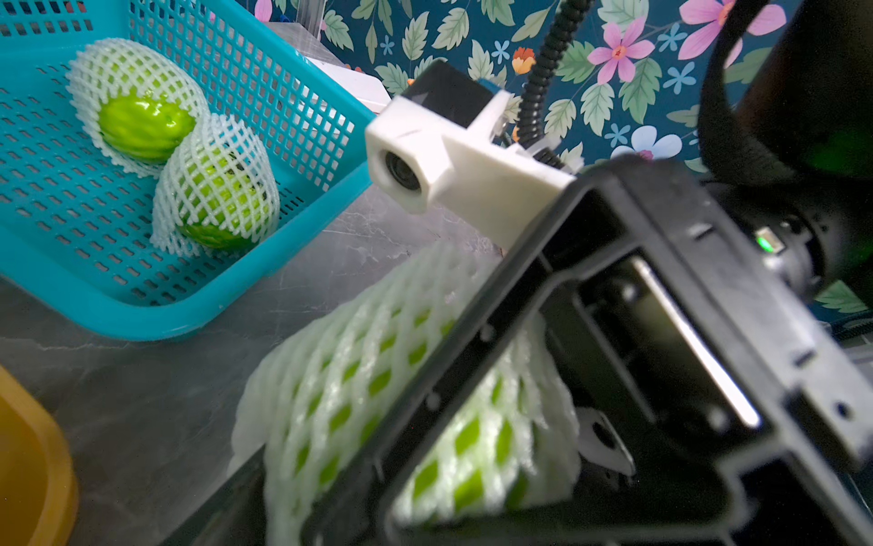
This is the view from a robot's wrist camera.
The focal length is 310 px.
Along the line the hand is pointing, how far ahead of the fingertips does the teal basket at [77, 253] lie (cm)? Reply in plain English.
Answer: Ignoring sideways offset, the teal basket is ahead of the fingertips along the gripper's axis by 13.5cm.
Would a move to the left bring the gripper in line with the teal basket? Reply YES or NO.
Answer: YES
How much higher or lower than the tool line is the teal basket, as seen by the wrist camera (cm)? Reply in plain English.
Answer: In the tool frame, the up-or-down offset from the tool line to the teal basket is 0.5cm up.
